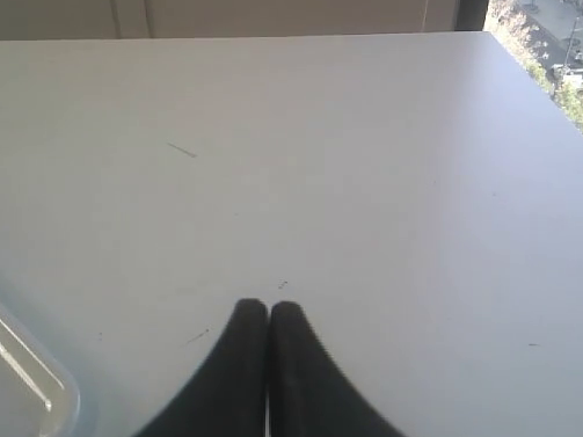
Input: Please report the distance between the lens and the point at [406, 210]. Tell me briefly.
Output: It's roughly 384 mm from the lens.
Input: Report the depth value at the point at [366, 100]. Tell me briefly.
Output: Approximately 501 mm.
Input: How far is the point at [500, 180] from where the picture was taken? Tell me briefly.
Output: 405 mm.
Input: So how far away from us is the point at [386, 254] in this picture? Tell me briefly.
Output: Somewhere near 353 mm.
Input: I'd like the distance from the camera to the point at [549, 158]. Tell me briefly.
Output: Its depth is about 421 mm.
